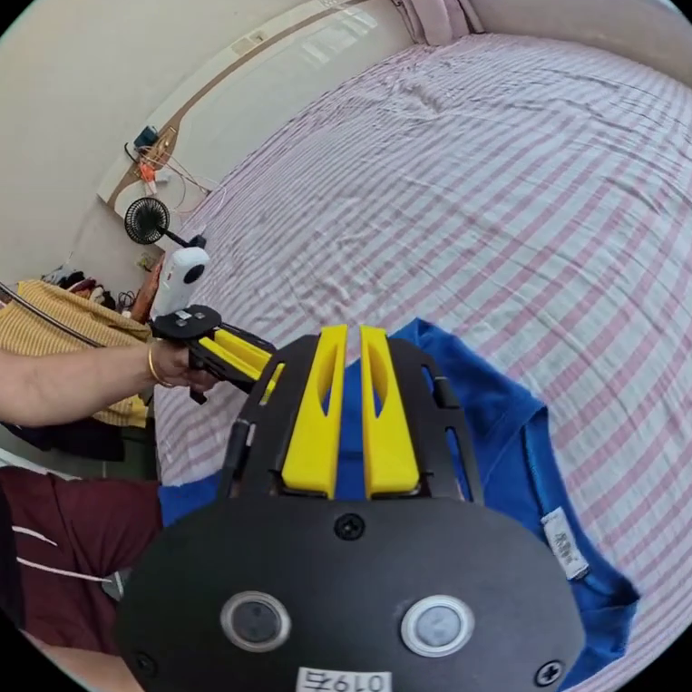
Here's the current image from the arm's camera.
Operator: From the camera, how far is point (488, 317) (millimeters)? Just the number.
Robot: 260
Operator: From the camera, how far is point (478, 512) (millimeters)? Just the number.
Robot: 47
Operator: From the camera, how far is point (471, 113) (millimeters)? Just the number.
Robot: 393
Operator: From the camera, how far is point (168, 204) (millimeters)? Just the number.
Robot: 1064
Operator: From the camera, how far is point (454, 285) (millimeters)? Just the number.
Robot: 300
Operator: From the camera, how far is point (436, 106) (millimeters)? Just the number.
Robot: 474
